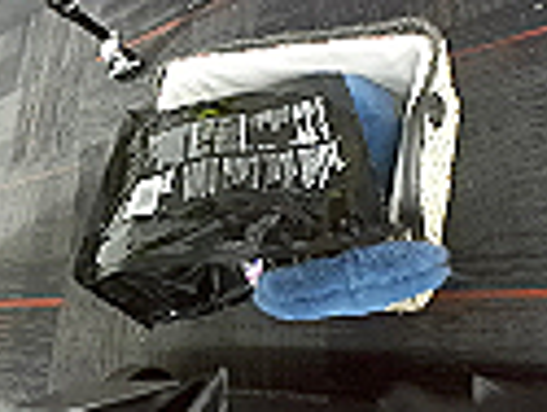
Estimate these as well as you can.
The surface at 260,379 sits 22.0 inches from the camera.
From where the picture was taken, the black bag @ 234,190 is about 14.1 inches away.
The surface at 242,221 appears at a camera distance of 13.2 inches.
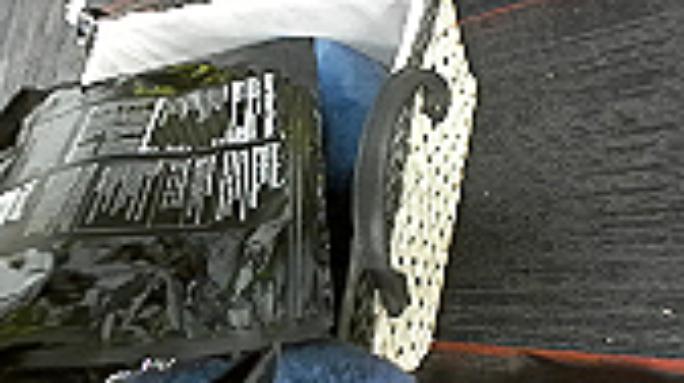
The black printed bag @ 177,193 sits 8.5 inches from the camera.
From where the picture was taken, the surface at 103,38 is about 15.2 inches away.
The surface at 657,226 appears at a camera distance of 10.6 inches.
